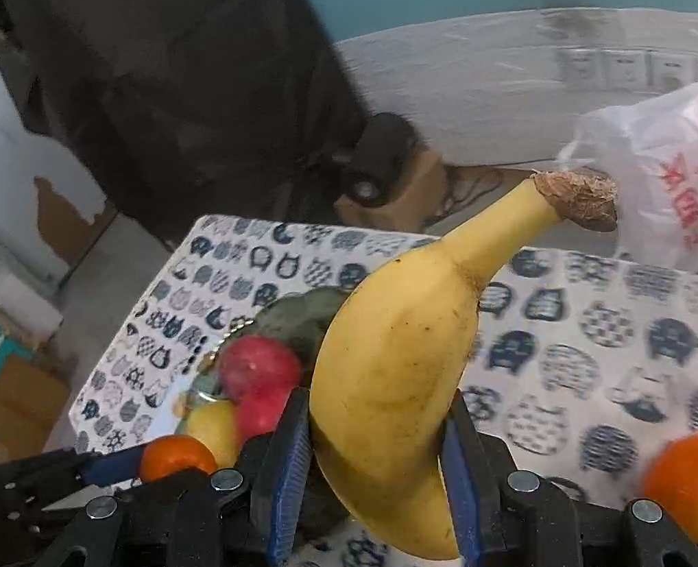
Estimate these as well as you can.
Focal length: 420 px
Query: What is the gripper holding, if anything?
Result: The gripper is holding a yellow banana.
Query: What distance is pixel (592, 27) from the camera at in centimetres? Leave out the unit.
Result: 53.7
Query: the depth at pixel (616, 454) in centimetres? Leave out the unit.
Result: 21.6
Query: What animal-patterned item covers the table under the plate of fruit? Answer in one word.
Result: Tablecloth
Query: What's farther from the viewpoint: pixel (407, 311) or pixel (53, 92)?
Result: pixel (53, 92)
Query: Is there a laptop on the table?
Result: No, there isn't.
Query: Pixel (441, 566) further away than the banana at pixel (400, 374)?
Result: yes
